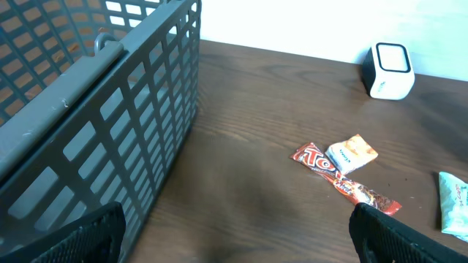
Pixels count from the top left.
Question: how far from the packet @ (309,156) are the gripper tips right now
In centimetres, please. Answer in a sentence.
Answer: The separation between the fingertips and the packet @ (309,156) measures 34.0 centimeters.

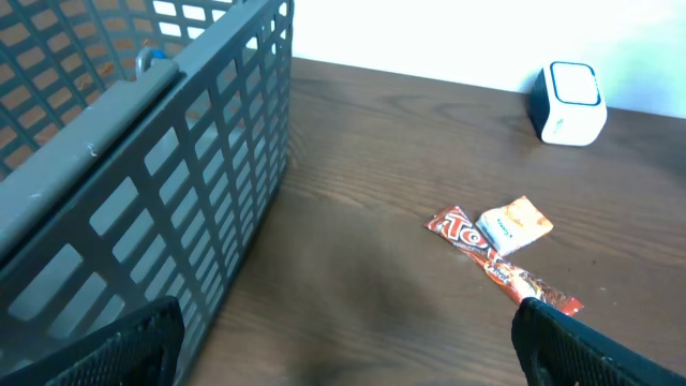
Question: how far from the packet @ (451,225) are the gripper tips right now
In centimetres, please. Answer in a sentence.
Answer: The separation between the fingertips and the packet @ (451,225) measures 34.1 centimeters.

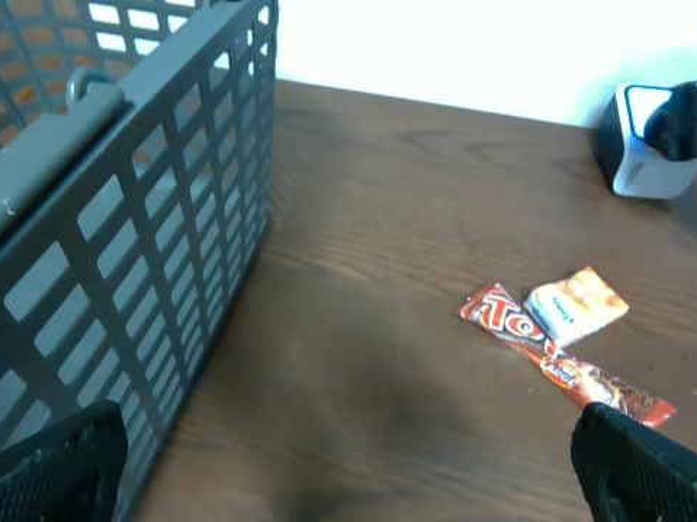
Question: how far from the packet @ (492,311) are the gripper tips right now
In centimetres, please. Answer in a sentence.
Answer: The separation between the fingertips and the packet @ (492,311) measures 34.0 centimeters.

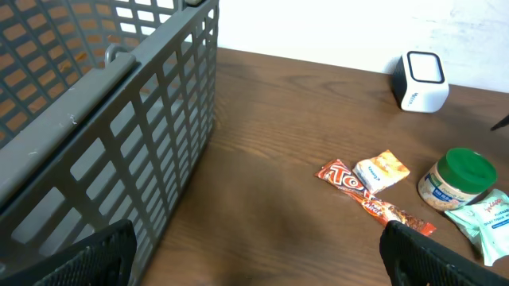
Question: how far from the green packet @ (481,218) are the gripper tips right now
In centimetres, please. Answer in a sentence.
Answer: The separation between the fingertips and the green packet @ (481,218) measures 43.1 centimeters.

